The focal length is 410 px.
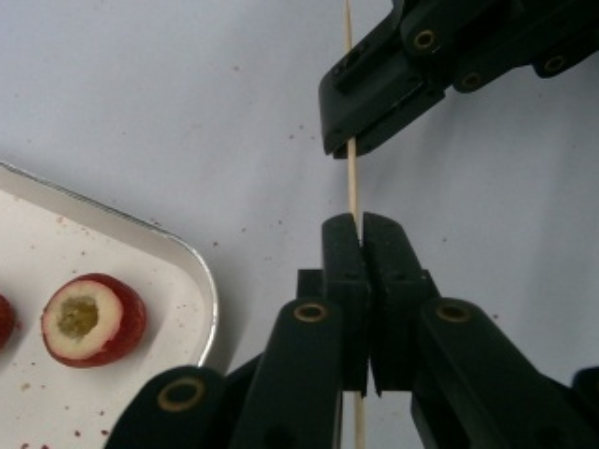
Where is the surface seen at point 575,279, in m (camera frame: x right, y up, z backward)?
(0.103, -0.021, -0.146)

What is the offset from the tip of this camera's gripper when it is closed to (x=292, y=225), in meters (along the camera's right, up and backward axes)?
(-0.017, 0.007, -0.048)

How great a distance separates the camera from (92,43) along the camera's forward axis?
0.642 ft

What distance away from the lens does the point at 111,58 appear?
7.56 inches

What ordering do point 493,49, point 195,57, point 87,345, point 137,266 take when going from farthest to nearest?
point 195,57 → point 137,266 → point 87,345 → point 493,49

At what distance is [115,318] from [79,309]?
16mm

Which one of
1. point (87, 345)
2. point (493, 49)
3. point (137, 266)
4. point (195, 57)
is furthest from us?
point (195, 57)

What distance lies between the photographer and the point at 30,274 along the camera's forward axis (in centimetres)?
15.8

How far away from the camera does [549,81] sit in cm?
17.2

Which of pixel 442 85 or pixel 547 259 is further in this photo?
pixel 547 259

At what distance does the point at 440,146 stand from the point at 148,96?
0.13 m

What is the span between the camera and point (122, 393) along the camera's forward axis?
143mm

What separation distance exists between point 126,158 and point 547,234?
17.4 centimetres

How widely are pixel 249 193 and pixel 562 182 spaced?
126mm

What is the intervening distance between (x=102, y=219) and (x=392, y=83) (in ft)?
0.37

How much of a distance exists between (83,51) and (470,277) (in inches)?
7.85

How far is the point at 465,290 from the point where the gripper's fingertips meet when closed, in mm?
61

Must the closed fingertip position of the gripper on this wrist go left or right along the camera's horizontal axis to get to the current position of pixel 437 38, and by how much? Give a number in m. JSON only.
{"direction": "right", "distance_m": 0.021}

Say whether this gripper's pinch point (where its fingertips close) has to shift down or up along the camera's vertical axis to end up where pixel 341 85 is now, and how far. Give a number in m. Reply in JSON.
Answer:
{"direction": "up", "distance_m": 0.051}

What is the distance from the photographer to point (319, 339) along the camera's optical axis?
0.06 meters

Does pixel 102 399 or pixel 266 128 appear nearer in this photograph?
pixel 102 399

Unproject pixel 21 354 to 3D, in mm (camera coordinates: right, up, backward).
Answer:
(-99, -47, -149)

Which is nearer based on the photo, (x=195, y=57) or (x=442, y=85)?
(x=442, y=85)

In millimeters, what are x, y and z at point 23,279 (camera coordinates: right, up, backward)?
(-105, -21, -158)

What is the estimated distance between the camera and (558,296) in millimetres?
145

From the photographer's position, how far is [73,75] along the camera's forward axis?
19.0 cm

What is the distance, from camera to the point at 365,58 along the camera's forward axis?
118 mm
